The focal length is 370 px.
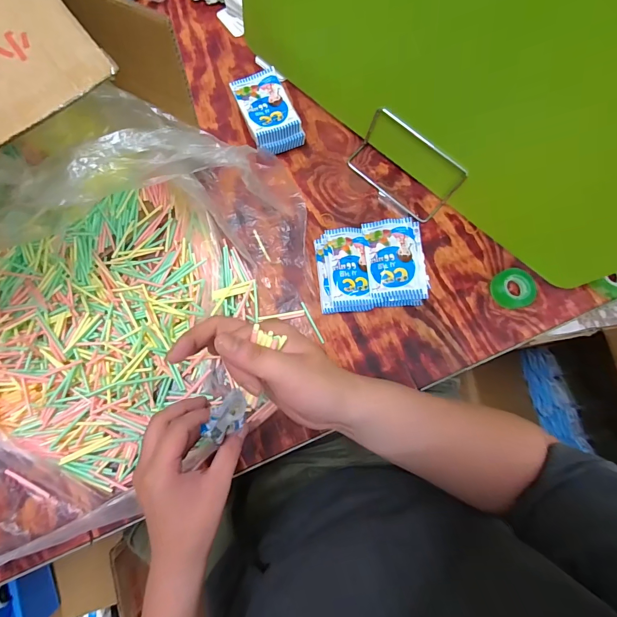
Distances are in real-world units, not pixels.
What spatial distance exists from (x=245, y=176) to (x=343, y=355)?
0.255 m

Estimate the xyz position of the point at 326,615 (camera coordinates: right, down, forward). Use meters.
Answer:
(0.013, 0.257, 0.329)

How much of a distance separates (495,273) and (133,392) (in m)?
0.502

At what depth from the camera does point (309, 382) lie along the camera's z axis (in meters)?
0.264

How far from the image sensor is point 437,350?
50.1cm

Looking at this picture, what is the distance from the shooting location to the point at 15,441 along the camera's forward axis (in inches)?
15.73

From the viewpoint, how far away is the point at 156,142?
0.323 metres

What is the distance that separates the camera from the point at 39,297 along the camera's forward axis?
0.418 metres

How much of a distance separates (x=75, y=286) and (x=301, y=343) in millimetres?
338

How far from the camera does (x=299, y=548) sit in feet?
1.293

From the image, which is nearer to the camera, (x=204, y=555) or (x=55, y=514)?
(x=204, y=555)

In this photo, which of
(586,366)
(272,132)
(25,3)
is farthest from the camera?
(586,366)

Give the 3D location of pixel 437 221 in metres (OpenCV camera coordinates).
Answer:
(0.182, -0.127, 0.543)

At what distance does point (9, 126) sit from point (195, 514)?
1.142 ft

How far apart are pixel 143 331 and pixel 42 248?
167 millimetres

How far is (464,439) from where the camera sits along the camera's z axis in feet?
1.080

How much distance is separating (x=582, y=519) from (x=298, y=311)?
1.064 feet

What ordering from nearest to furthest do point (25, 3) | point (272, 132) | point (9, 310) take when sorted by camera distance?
point (25, 3) < point (9, 310) < point (272, 132)

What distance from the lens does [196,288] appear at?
0.456 meters

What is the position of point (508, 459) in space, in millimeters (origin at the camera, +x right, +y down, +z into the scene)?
(164, 124, 332)

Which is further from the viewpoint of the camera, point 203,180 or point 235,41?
point 235,41

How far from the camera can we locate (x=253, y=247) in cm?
49.2
